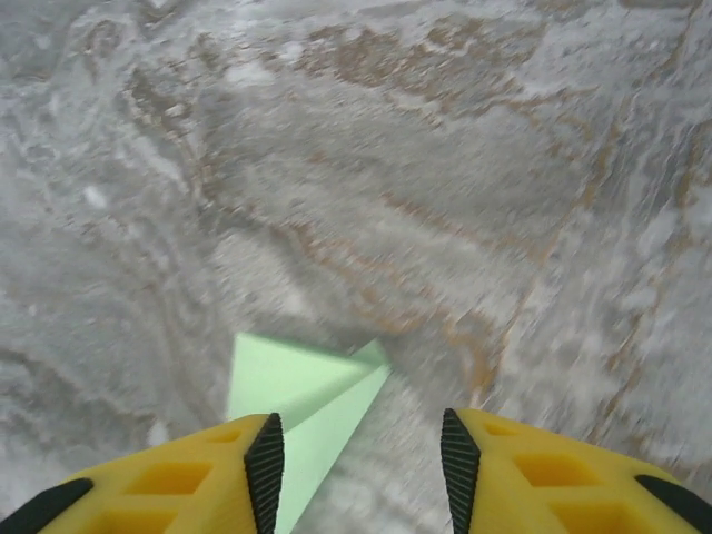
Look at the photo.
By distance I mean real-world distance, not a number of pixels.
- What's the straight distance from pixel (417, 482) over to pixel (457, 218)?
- approx. 11.1cm
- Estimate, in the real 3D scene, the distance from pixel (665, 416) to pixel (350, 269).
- approx. 13.1cm
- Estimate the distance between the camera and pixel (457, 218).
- approx. 18.1cm
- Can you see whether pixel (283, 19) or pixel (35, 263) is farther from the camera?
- pixel (35, 263)
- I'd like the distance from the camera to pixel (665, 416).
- approx. 14.1cm
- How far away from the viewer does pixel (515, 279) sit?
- approx. 16.8cm
